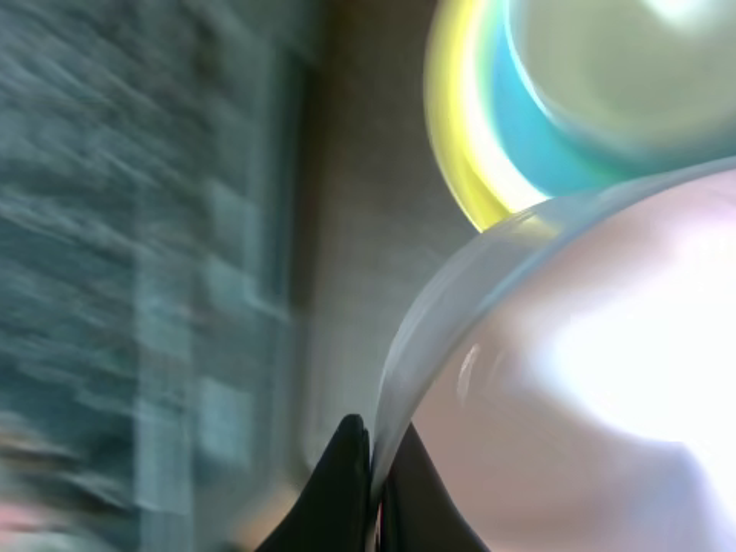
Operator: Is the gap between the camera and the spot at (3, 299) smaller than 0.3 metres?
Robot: Nope.
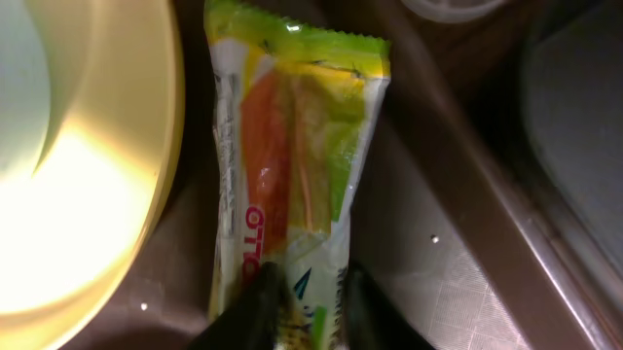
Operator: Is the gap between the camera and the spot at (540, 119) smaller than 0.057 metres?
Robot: Nope.
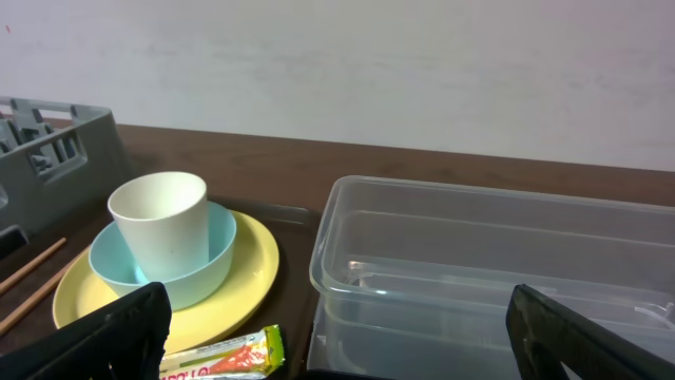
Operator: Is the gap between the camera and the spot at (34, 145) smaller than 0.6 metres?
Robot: Yep.
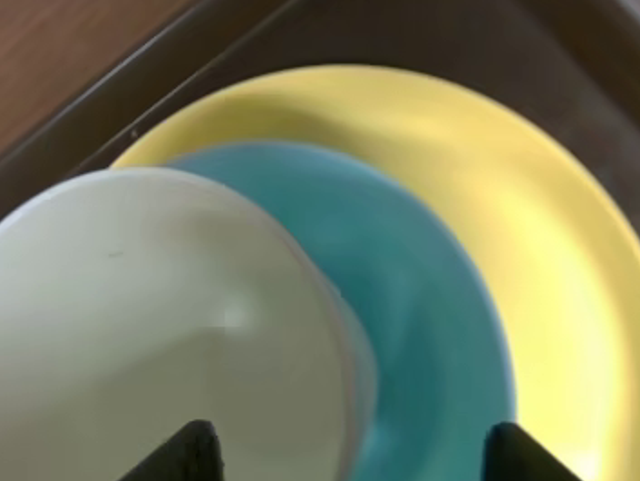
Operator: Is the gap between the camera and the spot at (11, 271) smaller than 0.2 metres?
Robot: Yep.
